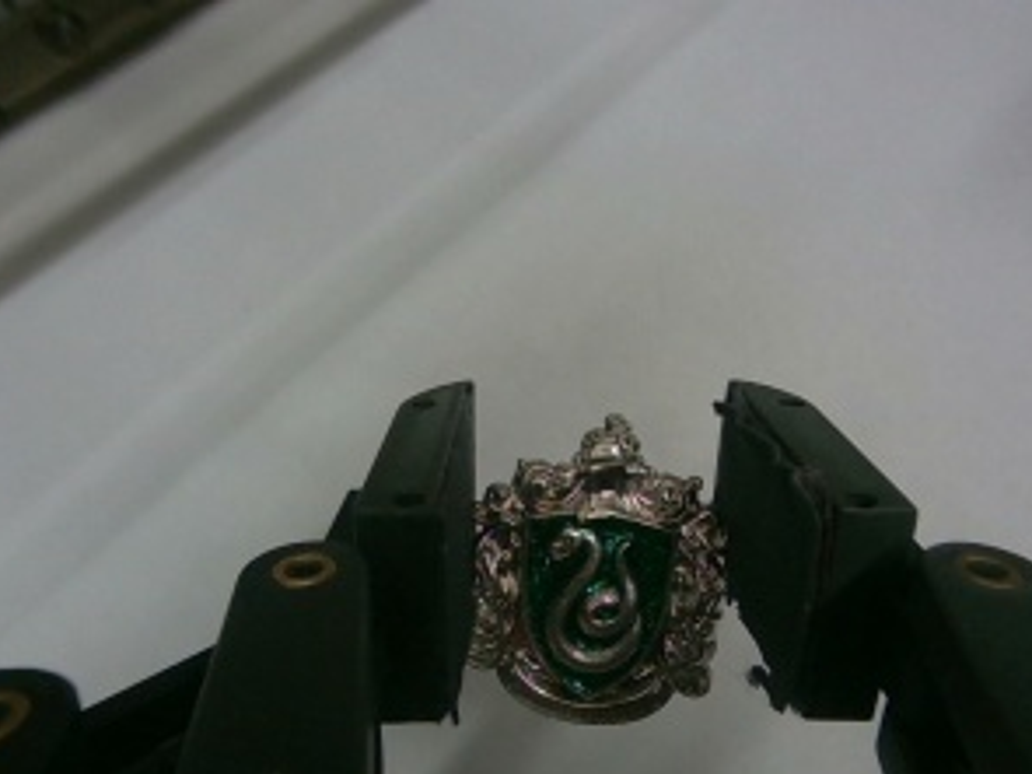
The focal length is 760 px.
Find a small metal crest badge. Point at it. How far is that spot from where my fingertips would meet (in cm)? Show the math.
Where the fingertips would meet: pixel (593, 471), depth ≈ 11.4 cm
Small metal crest badge: pixel (596, 534), depth ≈ 8.3 cm
Ahead = object depth - fingertip depth = 8.3 - 11.4 = -3.1 cm
Right of the fingertips ≈ -0.2 cm
Down from the fingertips ≈ 0.5 cm
Straight-line distance = √(ahead² + right² + down²) = √((-3.1)² + (-0.2)² + 0.5²) = 3.1 cm
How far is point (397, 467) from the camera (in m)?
0.08
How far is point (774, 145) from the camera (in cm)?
19.6
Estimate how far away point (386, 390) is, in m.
0.17
